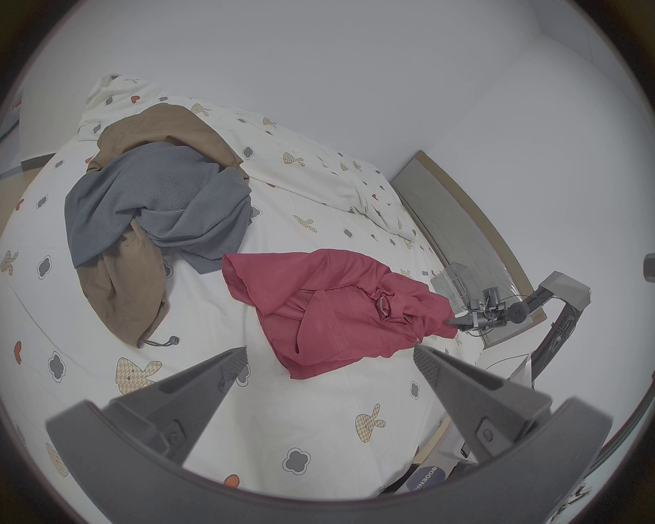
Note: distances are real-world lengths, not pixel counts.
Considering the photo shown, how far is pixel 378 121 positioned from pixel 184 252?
4.147 feet

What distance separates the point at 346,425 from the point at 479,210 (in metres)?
1.37

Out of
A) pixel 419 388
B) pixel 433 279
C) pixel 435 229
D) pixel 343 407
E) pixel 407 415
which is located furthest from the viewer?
pixel 435 229

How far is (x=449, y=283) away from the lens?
2.362ft

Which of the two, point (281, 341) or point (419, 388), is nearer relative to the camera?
point (281, 341)

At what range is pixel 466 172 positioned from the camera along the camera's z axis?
1038 millimetres

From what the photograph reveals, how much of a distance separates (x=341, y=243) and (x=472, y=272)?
0.96m

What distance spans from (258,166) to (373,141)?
2.984 feet

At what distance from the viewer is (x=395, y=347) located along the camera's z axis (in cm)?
39.6

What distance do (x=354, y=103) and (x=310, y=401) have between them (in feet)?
4.23

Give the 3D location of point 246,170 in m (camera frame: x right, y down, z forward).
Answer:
(-0.270, -0.312, 0.521)

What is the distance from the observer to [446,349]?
0.56m

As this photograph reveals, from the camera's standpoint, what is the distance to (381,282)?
500 mm

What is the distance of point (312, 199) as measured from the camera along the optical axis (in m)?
0.63

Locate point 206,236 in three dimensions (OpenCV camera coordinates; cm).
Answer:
(-19.2, -4.2, 24.7)

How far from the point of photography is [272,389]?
23.9 centimetres

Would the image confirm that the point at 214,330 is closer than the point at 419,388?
Yes

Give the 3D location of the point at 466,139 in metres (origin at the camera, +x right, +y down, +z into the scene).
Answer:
(1.111, -0.987, 0.999)

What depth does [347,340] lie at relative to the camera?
352 millimetres

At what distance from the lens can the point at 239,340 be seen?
253mm

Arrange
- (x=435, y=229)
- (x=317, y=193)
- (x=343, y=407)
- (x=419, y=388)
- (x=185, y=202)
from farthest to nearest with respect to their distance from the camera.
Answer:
(x=435, y=229), (x=317, y=193), (x=419, y=388), (x=343, y=407), (x=185, y=202)

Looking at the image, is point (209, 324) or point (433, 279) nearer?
point (209, 324)

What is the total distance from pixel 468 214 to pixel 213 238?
1356mm
